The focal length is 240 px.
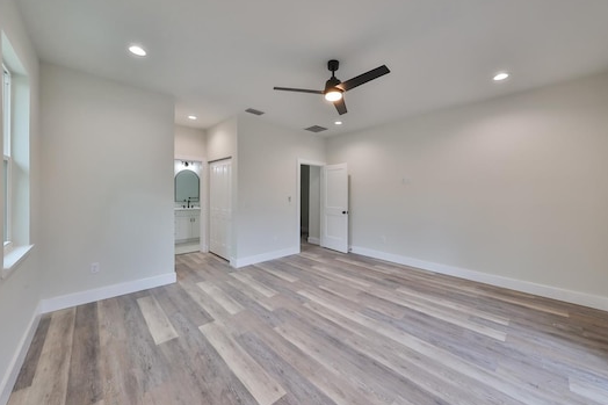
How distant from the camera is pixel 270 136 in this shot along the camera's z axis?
480 cm

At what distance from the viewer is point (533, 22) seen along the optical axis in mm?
1878

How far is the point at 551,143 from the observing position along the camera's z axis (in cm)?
301

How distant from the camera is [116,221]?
3.24m

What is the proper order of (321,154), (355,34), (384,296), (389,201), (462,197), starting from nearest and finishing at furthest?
1. (355,34)
2. (384,296)
3. (462,197)
4. (389,201)
5. (321,154)

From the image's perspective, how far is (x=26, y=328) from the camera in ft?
7.27

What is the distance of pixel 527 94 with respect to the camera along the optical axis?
3.13 m

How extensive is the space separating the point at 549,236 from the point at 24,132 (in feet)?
19.6

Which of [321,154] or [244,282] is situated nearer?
[244,282]

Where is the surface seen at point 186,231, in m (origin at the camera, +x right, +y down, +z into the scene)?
(-2.97, 0.71, 6.29)

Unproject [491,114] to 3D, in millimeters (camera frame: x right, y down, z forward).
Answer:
(2769, -1307, 3441)

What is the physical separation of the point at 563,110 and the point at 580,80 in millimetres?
359

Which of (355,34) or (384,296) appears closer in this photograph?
(355,34)

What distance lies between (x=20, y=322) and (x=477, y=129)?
559 cm

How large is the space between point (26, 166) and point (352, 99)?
373 cm

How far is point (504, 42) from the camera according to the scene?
2.14 m

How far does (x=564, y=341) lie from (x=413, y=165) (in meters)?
2.93

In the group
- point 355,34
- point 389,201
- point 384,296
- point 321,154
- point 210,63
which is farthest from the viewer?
point 321,154

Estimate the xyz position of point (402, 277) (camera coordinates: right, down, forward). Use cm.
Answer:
(158, 119, 388)

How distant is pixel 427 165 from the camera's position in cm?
418

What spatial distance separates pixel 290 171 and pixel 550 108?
4.12 metres

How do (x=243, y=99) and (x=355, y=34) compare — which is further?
(x=243, y=99)

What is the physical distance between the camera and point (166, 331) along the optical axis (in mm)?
2493
